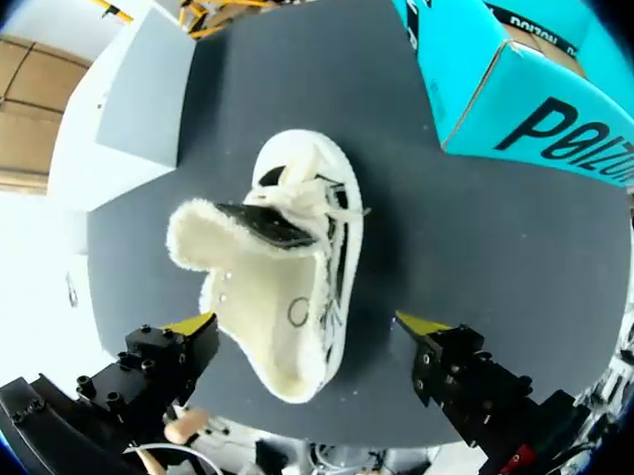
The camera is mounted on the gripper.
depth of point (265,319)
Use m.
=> 0.186 meters.
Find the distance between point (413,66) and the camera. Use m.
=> 0.204 meters.
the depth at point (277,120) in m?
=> 0.246 meters.
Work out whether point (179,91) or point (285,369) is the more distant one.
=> Point (179,91).
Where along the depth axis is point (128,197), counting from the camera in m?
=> 0.324 meters.
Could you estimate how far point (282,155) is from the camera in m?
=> 0.179 meters.
